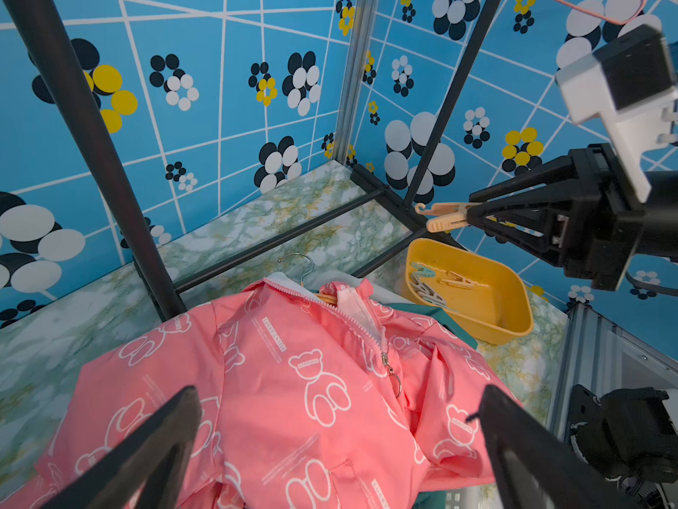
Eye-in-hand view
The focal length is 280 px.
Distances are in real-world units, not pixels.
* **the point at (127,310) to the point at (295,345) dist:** 0.357 metres
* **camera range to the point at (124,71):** 0.380 metres
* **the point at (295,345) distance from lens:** 0.290 metres
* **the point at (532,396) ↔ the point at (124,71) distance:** 0.806 metres
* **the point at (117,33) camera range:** 0.352 metres
